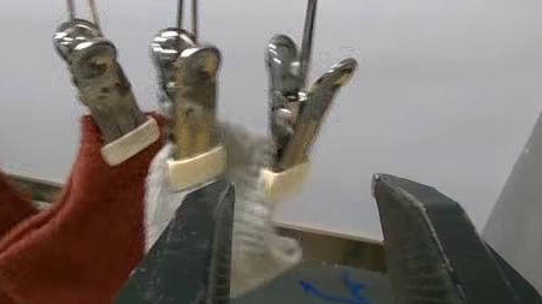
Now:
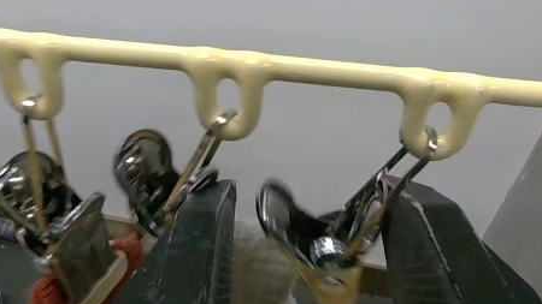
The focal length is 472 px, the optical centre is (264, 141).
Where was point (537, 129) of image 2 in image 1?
[540, 104]
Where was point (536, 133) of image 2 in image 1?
[539, 109]
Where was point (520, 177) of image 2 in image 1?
[524, 151]
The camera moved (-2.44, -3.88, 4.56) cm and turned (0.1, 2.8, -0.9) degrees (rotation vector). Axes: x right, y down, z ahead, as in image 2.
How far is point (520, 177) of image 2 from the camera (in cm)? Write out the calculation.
Same point in image 1: (524, 151)
Lens distortion: small
Corrected for the turn = (524, 151) rotated by (-0.1, -2.8, 0.9) degrees = (495, 155)
Parallax in x = 495 - 520 = -25 px
Pixels from centre = 495 - 264 = 231 px
Depth = (focal length · move right - pixels from centre · move ahead) / parallax = (472 · (-2.44) - 231 · 4.56) / (-25) = (-1151.68 - 1053.36) / (-25) = -2205.04 / (-25) = 88.2 cm
